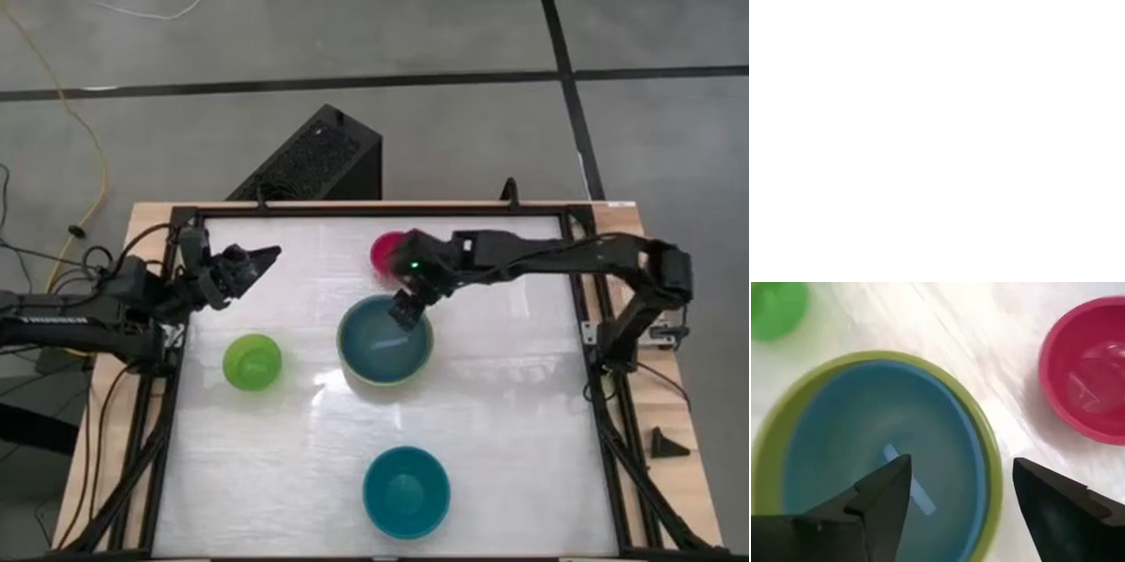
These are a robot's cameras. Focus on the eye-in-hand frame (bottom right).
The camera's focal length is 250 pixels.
Prompt: I need to line up with the light blue bowl at (885, 453). How far sideways? Measure in cm. Return JSON. Count right as positive.
Response: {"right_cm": -5.9}

Prompt: Sideways adjustment for the large olive-green bowl at (764, 446)? Measure in cm. Return JSON. Count right as positive.
Response: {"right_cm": -14.4}

Prompt: Would moving the gripper 19 cm in its pointing direction leave it still before the light blue bowl at (885, 453)? Return JSON.
Response: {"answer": false}

Prompt: Find the distance between the large olive-green bowl at (764, 446) and the camera. Measure in cm. Return JSON.
Response: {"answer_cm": 19.0}

